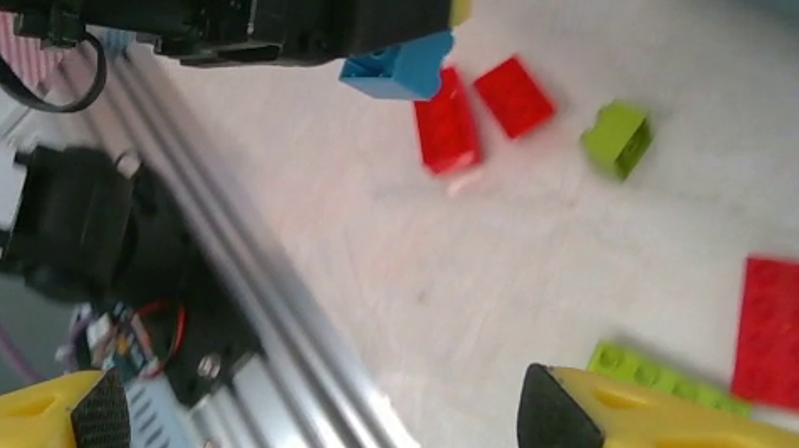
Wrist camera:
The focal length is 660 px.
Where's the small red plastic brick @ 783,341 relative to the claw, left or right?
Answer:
Right
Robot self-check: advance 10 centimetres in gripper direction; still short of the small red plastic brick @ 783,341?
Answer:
Yep
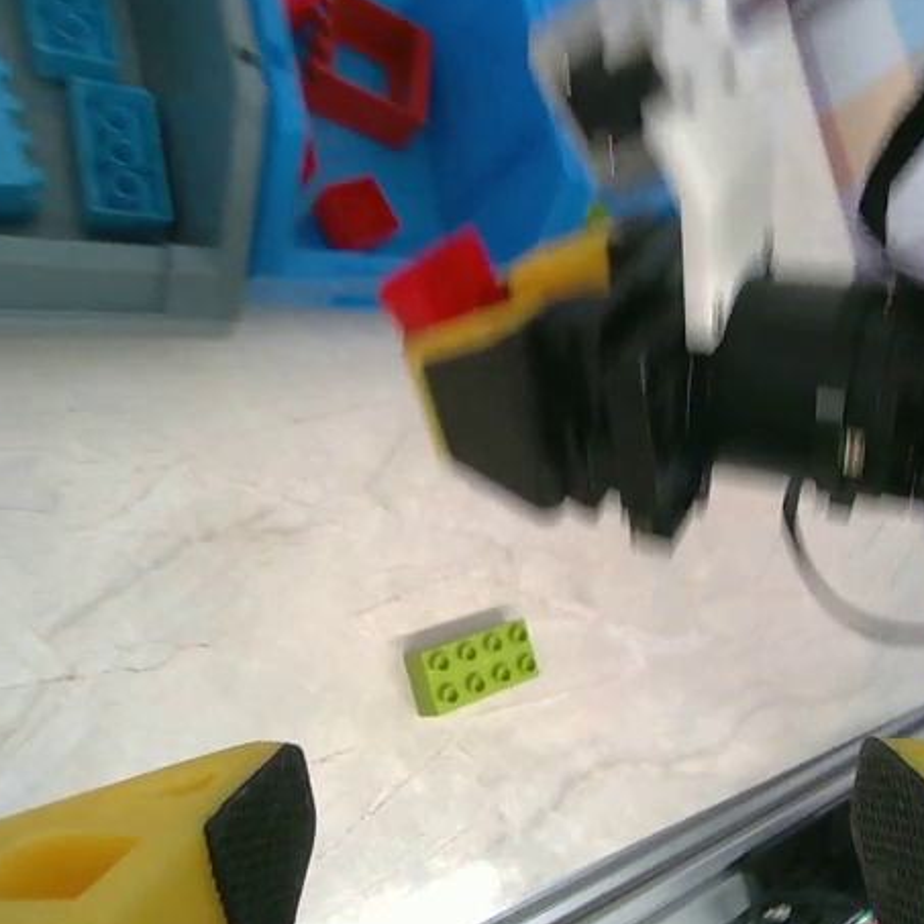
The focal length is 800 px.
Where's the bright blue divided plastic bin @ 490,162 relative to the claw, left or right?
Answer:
Left
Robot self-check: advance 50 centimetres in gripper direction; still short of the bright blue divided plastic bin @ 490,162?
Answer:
Nope
